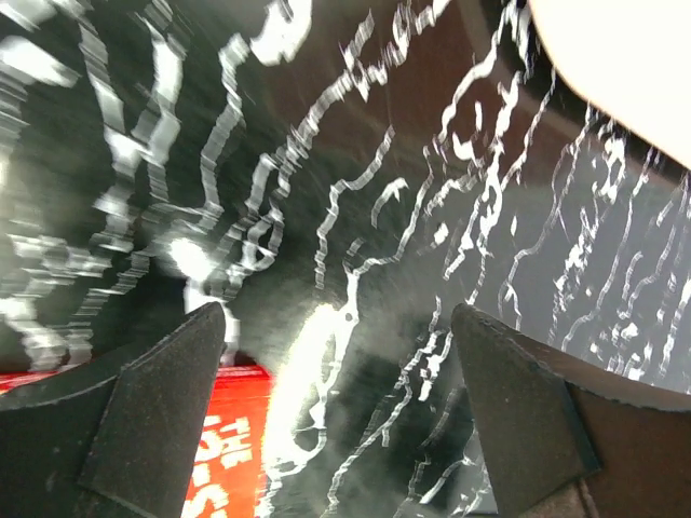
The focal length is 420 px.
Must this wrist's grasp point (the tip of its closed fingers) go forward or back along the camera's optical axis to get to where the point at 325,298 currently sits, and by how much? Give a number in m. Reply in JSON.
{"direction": "forward", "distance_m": 0.043}

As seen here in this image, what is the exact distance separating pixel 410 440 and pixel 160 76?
21.3 cm

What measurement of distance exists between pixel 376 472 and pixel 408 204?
0.470 ft

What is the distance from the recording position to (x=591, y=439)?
0.230 feet

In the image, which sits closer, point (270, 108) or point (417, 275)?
point (270, 108)

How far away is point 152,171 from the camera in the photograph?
0.15m

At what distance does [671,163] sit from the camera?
13.36 inches

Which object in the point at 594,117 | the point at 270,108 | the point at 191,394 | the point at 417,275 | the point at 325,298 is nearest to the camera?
the point at 191,394

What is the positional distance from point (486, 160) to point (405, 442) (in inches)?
6.42

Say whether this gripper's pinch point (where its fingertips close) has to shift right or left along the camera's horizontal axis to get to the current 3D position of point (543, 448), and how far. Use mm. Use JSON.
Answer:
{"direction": "right", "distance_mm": 43}

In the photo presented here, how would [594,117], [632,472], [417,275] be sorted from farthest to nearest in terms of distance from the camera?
[594,117], [417,275], [632,472]

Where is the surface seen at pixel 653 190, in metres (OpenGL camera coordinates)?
(0.245, 0.058, -0.332)

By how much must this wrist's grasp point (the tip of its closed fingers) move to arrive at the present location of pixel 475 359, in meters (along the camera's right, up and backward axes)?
(0.042, -0.011, 0.019)

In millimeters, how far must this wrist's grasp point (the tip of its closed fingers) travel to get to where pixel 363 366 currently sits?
69

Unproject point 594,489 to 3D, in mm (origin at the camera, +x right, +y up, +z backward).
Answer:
(42, -38, -70)

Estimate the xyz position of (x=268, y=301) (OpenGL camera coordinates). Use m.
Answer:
(-0.033, -0.016, -0.179)

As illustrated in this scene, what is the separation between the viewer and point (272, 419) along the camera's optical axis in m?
0.19

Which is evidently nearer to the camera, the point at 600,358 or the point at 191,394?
the point at 191,394

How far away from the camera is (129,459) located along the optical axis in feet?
0.28

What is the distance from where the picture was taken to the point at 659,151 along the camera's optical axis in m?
0.33

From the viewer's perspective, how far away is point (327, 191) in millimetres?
185

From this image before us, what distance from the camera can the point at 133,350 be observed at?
99mm

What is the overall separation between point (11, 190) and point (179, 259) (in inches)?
2.15

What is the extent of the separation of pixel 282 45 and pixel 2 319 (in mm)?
138

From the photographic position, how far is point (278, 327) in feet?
0.60

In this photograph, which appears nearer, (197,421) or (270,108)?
(197,421)

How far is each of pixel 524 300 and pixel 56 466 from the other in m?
0.26
